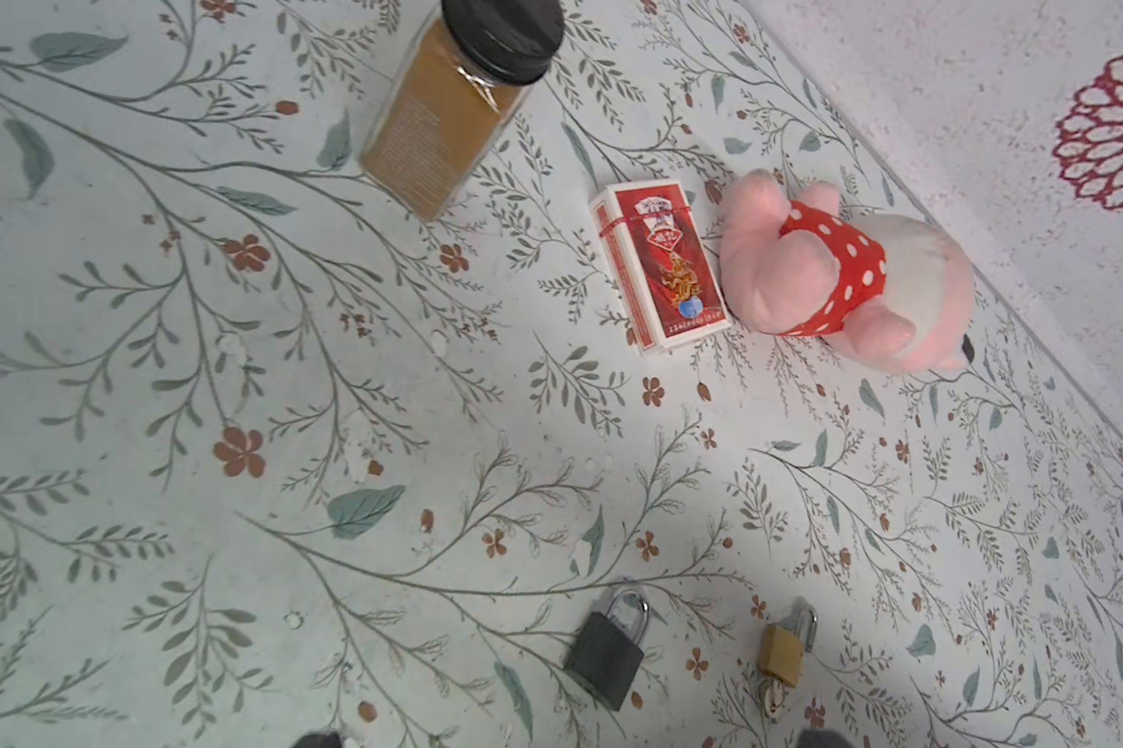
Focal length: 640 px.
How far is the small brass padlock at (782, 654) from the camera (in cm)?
36.0
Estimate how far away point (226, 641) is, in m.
0.226
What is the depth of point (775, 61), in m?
0.503
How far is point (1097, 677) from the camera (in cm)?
55.7
